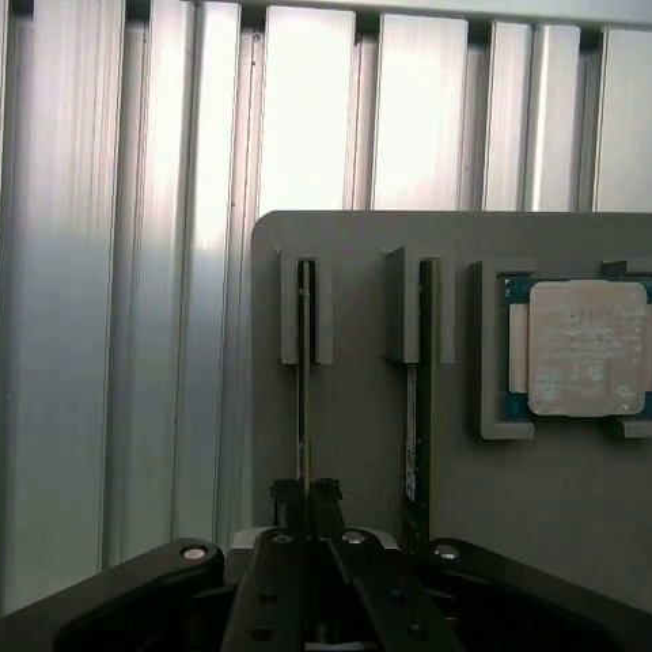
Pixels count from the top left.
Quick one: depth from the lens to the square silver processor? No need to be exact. 168 millimeters
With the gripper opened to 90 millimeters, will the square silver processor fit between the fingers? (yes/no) yes
